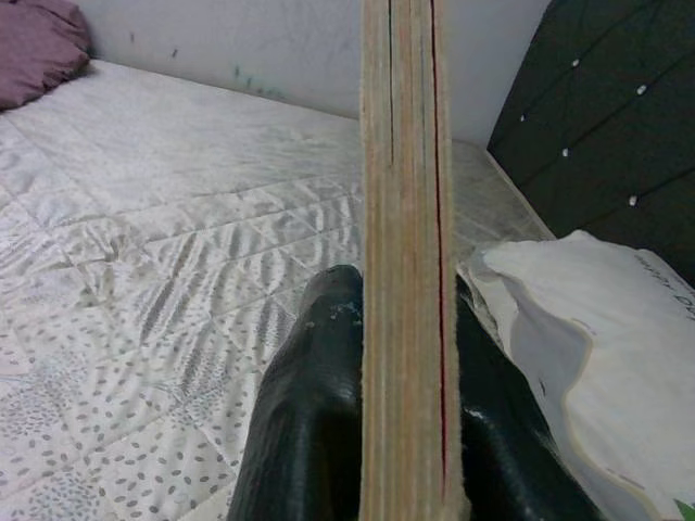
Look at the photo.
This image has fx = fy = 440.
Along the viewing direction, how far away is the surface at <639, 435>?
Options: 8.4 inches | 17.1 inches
17.1 inches

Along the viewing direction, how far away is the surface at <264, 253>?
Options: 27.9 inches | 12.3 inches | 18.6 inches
27.9 inches

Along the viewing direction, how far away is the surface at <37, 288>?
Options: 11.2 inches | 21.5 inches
21.5 inches

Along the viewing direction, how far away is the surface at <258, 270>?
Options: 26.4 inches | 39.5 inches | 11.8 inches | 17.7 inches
26.4 inches

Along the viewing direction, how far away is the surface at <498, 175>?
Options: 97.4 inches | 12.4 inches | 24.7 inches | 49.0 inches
49.0 inches

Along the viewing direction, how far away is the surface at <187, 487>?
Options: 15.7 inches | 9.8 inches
15.7 inches

